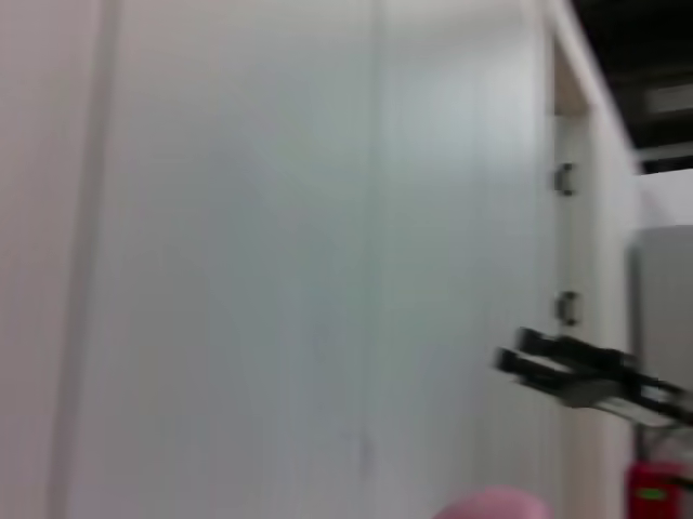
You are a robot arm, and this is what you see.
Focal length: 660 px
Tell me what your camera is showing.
A blurry view of a large whitish panel, with a black device reaching in from the right, a rounded pink shape at the bottom edge and something red in the lower right corner.
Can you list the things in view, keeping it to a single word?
Panel
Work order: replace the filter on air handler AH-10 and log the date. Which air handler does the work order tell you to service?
The work order is for air handler AH-10.
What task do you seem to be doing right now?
Unclear from this view
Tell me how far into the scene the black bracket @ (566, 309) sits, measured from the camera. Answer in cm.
Its depth is about 124.8 cm.
